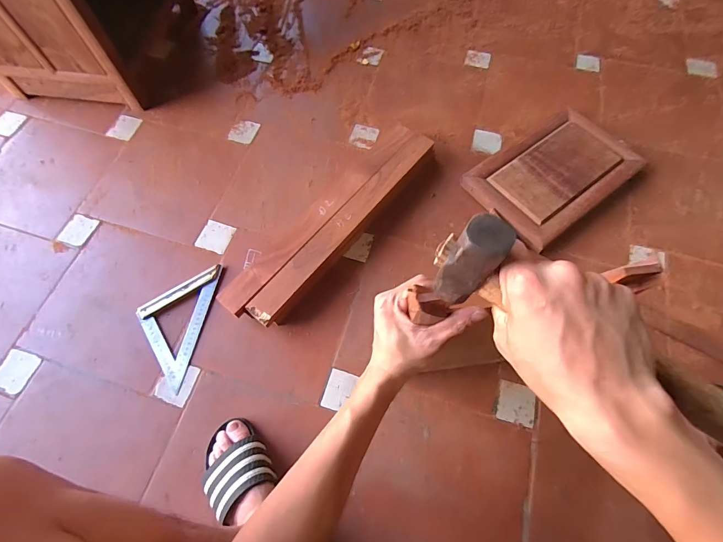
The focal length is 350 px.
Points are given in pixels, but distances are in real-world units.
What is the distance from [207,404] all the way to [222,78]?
2.910 feet

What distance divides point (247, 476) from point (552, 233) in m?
0.73

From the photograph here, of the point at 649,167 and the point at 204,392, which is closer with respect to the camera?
the point at 204,392

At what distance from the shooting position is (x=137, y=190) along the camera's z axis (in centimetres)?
81.7

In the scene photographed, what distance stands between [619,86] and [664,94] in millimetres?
114

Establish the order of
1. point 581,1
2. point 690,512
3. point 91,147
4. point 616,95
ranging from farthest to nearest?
point 581,1 → point 616,95 → point 91,147 → point 690,512

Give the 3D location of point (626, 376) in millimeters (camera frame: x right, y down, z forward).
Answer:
(159, 63, 214)

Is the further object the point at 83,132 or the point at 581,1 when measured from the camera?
the point at 581,1

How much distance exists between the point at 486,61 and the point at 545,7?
0.34m

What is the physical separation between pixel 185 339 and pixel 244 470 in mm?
272

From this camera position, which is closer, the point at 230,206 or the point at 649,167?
the point at 230,206

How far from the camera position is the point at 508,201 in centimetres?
78.7

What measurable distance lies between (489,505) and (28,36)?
53.11 inches

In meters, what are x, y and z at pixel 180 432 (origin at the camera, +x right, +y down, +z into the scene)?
(-0.313, 0.280, 0.594)

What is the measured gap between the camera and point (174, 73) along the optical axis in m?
0.99

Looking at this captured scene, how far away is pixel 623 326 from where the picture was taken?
225 millimetres

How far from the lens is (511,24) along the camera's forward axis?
1084 mm

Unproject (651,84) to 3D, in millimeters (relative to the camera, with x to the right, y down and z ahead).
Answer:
(791, -510, 987)

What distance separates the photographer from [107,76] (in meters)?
0.85

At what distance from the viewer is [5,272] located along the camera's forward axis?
69.4cm

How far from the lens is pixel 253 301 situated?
0.64 m

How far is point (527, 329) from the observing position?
235 millimetres

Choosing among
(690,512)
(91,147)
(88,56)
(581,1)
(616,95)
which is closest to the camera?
(690,512)
